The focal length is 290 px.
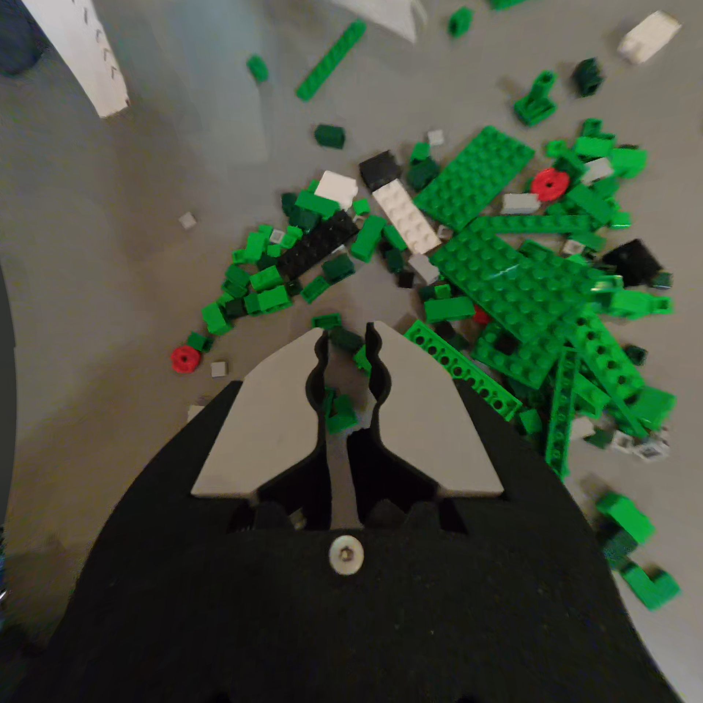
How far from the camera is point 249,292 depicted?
174 millimetres

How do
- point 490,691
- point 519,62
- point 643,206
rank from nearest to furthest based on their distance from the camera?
point 490,691 → point 643,206 → point 519,62

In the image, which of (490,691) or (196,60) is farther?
(196,60)

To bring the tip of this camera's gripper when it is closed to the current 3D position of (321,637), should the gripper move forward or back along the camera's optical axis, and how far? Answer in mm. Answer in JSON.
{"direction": "back", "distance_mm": 103}

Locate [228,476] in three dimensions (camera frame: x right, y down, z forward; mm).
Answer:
(-28, 28, 66)

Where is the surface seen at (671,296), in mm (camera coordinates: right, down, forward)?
(158, -27, 146)

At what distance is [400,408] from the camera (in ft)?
0.276

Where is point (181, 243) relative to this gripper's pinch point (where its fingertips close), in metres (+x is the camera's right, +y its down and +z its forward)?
(-0.106, -0.058, 0.041)

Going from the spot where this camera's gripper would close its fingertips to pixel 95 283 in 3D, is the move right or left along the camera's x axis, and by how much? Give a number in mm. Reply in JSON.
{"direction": "left", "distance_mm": 162}

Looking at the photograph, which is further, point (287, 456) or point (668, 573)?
point (668, 573)

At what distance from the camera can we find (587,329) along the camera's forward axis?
0.143m

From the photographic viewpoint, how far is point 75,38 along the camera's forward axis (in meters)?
0.129

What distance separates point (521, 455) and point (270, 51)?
0.281 meters

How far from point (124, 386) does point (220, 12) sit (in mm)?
271

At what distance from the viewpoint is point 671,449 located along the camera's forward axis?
0.442ft

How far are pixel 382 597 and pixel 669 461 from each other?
0.545 ft

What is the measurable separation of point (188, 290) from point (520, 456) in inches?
7.36

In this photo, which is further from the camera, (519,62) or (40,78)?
(40,78)

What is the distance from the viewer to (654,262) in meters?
0.141

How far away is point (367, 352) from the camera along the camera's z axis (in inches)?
5.16

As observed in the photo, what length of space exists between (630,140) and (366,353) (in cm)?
18.9

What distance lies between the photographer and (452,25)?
18.4cm

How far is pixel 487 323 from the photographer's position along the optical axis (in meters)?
0.150

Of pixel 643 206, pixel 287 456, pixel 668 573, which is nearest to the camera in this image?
pixel 287 456

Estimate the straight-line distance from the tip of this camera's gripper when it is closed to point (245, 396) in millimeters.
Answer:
68

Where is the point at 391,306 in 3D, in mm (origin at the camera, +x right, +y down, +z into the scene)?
(22, -25, 163)

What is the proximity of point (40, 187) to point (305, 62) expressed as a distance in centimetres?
20.2
